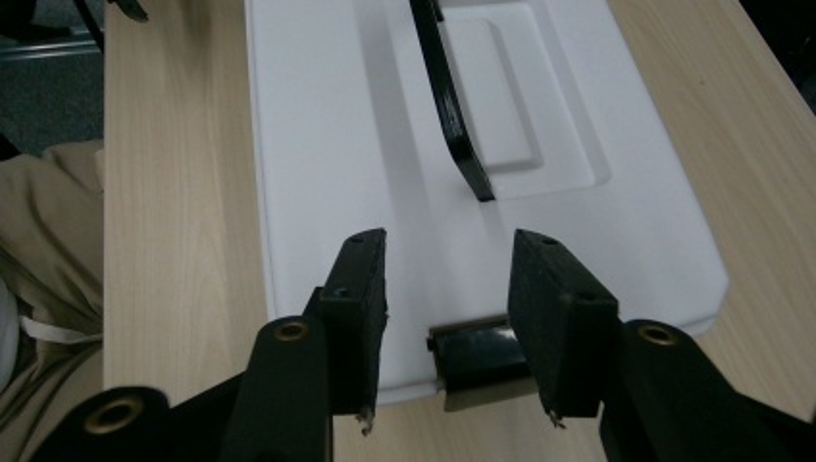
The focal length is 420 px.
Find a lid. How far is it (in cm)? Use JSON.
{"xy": [337, 174], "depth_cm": 16.4}
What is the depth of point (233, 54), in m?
0.359
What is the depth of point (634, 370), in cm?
6.3
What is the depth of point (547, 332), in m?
0.080
